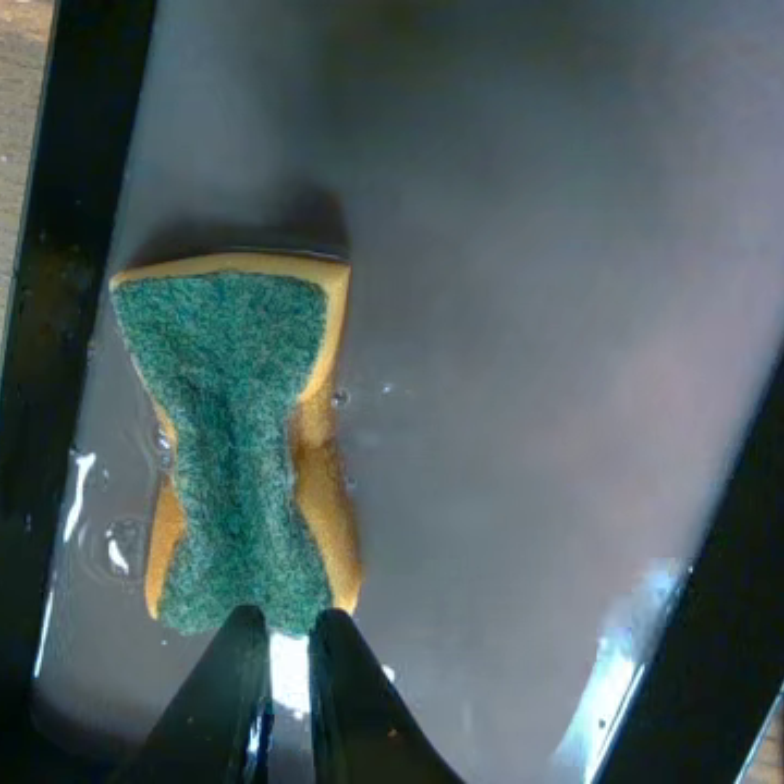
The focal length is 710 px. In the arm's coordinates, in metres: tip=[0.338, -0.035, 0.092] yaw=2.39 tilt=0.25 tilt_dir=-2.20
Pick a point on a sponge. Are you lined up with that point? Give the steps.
Sponge: at (238, 471)
Where the gripper would land: (294, 480)
Gap right in the picture ~ -0.013 m
Gap up in the picture ~ 0.002 m
Picture right, in the arm's axes = (cos(yaw), sin(yaw)) = (cos(2.39), sin(2.39)) = (-0.731, 0.683)
Picture up, in the arm's axes = (-sin(yaw), cos(yaw)) = (-0.683, -0.731)
Move = gap right * picture right + gap up * picture up = -0.013 * (-0.731, 0.683) + 0.002 * (-0.683, -0.731) = (0.008, -0.010) m
Goal = tip + move = (0.338, -0.035) + (0.008, -0.010) = (0.346, -0.045) m
Distance to move = sqrt(0.008**2 + (-0.010)**2) = 0.013 m
Lined up (within 0.02 m)? 0.013 < 0.02, so yes
